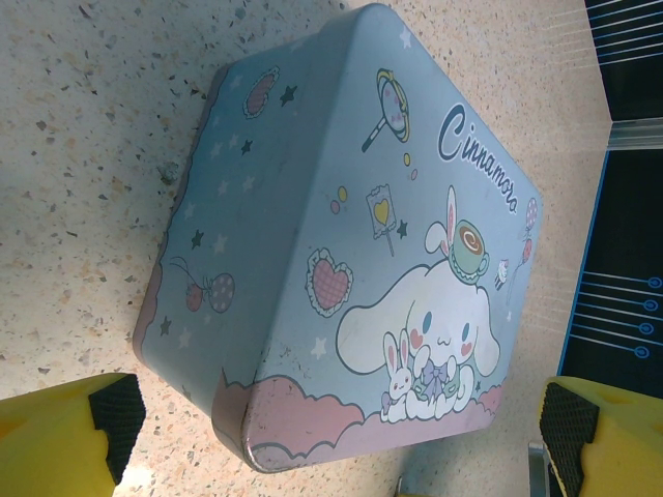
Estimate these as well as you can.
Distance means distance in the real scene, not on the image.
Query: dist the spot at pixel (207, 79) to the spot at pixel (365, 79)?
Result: 74 mm
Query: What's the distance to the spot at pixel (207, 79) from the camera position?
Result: 154 mm
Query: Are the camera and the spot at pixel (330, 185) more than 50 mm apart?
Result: yes
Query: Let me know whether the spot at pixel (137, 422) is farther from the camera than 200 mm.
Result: no
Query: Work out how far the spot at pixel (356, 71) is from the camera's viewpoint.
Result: 107 mm
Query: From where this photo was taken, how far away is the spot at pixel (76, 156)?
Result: 126 mm
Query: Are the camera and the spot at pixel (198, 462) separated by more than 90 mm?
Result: yes
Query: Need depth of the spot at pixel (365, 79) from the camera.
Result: 109 mm
